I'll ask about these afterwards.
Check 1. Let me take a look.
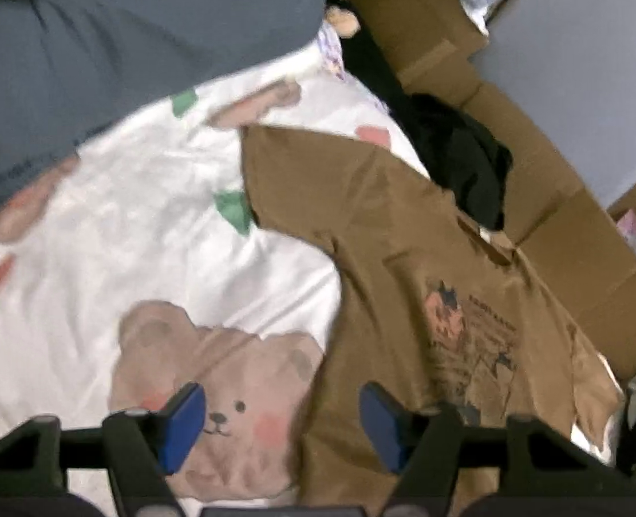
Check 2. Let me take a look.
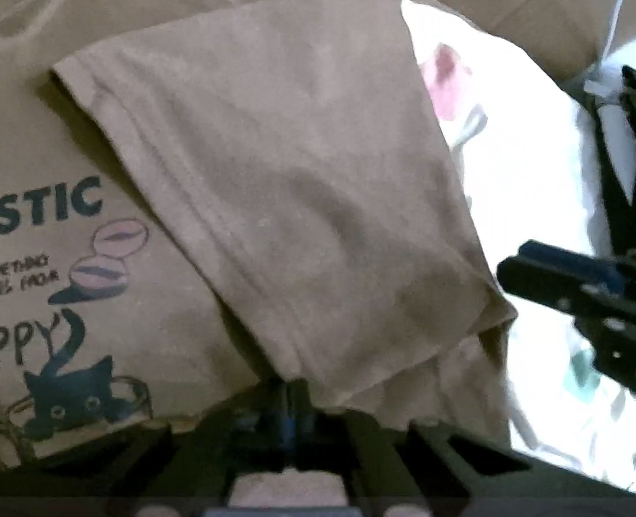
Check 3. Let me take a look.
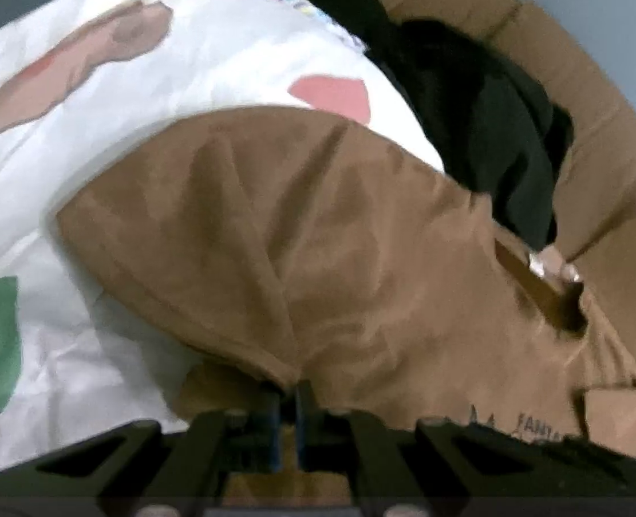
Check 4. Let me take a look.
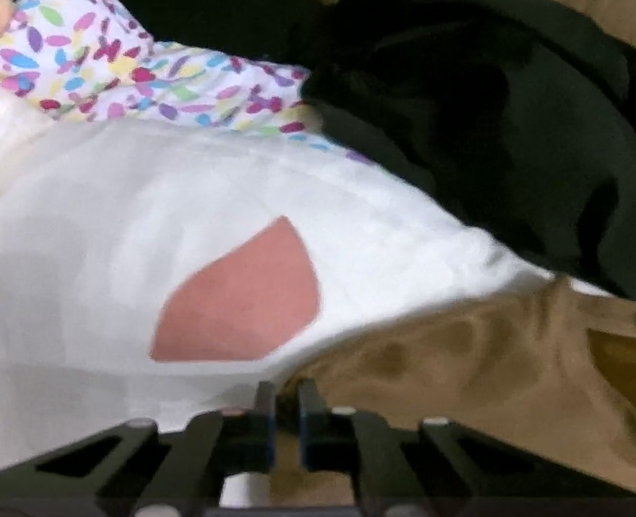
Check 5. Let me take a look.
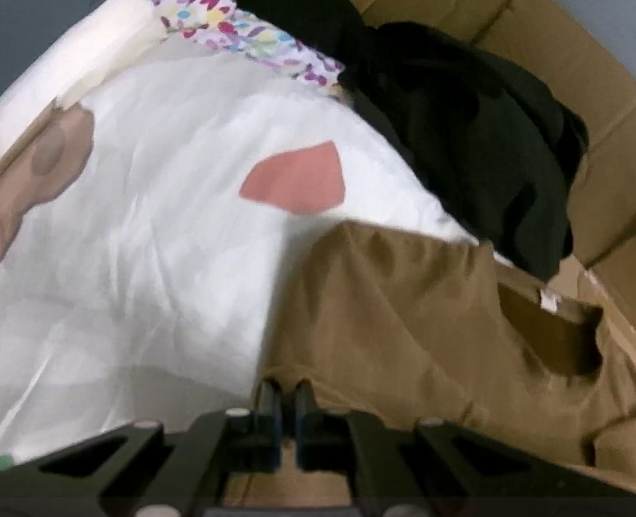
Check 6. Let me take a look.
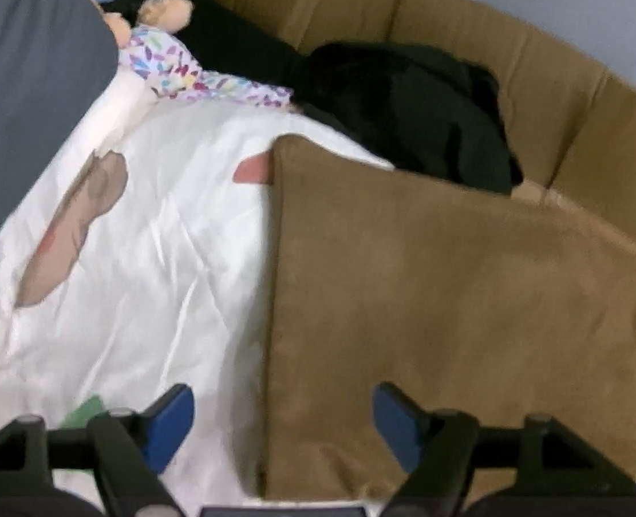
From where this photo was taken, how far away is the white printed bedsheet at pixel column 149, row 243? 35.0 cm
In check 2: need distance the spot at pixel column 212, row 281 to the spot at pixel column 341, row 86 12.3 cm
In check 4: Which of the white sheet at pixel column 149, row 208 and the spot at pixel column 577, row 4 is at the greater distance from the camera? the spot at pixel column 577, row 4
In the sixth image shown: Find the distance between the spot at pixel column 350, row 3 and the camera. 50.8 cm
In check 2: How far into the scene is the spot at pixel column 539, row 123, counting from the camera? 29.3 cm
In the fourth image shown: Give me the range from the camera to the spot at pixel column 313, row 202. 20.4 cm
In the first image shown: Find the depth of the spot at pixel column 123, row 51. 38.3 cm
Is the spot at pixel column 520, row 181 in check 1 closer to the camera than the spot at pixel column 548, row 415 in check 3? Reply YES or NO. NO
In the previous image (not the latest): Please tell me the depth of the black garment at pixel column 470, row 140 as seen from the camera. 34.1 cm
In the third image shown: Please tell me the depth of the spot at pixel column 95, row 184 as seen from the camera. 21.4 cm
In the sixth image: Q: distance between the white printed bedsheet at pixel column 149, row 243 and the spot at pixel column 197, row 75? 28.9 cm
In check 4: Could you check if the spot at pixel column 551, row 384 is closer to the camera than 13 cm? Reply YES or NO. NO
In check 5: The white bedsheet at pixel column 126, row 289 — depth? 23.6 cm
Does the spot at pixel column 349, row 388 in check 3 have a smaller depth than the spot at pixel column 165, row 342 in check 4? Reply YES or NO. NO
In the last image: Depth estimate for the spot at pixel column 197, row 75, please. 51.9 cm
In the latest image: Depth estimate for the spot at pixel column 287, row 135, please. 41.5 cm
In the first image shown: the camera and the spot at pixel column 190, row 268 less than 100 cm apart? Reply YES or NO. YES
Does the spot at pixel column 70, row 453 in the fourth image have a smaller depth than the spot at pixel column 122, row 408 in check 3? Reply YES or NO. YES
